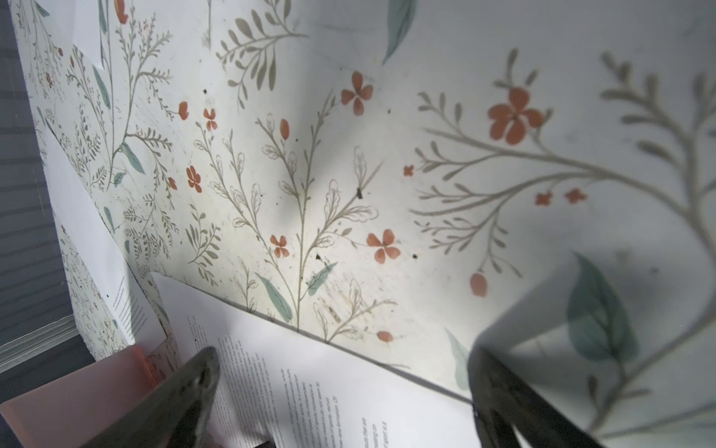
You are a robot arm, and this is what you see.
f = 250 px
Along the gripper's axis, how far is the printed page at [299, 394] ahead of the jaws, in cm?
4.1cm

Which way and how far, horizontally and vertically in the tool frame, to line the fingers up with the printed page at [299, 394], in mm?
30mm left; 90mm down

